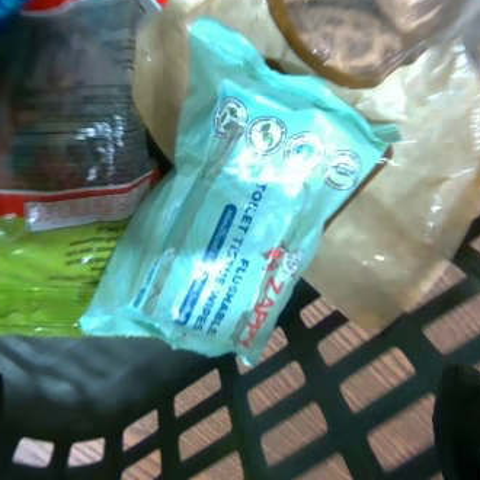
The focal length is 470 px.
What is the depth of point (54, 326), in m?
0.21
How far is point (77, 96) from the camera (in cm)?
15.6
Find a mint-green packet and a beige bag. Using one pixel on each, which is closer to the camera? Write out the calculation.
Mint-green packet: pixel (278, 153), depth ≈ 16.6 cm
Beige bag: pixel (394, 233), depth ≈ 18.9 cm
Depths: 16.6 < 18.9
Closer to the camera: mint-green packet
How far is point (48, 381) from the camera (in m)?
0.24
